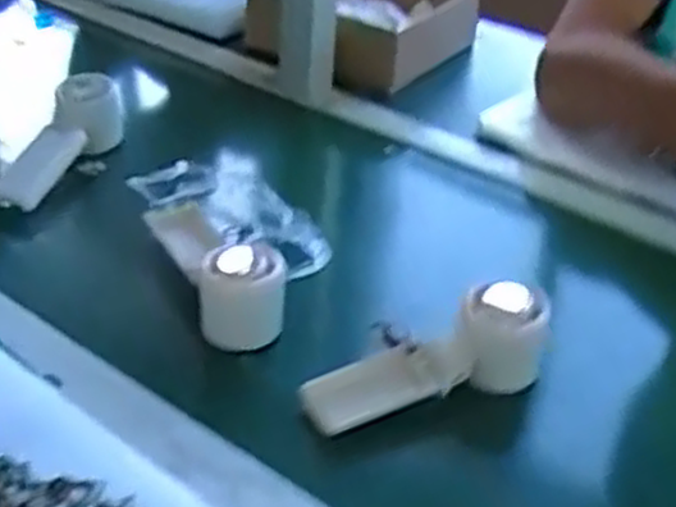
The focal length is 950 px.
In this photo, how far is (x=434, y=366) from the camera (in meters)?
0.62

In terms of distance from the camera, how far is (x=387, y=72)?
3.266ft

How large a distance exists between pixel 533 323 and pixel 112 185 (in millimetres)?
406

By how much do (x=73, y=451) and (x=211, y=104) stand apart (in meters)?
0.73

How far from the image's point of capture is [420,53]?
102.6 centimetres

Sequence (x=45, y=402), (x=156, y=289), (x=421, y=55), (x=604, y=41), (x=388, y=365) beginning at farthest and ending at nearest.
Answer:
(x=421, y=55) > (x=604, y=41) > (x=156, y=289) > (x=388, y=365) > (x=45, y=402)

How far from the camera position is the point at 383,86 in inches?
39.83

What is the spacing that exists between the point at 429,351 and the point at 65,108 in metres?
0.44

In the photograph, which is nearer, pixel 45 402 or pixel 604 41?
pixel 45 402

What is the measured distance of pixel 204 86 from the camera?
1.15 metres

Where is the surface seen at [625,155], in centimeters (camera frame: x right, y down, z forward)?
(26.8, -9.1, 90.1)

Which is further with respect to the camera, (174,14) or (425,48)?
(174,14)

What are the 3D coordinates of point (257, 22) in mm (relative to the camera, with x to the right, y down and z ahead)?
(-91, -263, 1085)

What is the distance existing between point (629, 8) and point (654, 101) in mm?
135

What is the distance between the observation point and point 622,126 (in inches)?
35.18

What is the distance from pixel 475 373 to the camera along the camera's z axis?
0.63 meters

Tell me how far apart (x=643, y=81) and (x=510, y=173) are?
0.14 m

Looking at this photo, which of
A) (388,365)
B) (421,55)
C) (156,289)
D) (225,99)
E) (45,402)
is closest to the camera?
(45,402)

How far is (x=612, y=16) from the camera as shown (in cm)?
94.9

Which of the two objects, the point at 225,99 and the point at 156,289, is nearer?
the point at 156,289

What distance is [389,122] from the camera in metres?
0.97

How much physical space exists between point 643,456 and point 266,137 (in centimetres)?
56.7

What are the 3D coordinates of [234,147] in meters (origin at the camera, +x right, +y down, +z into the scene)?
(-0.133, -0.136, 1.227)
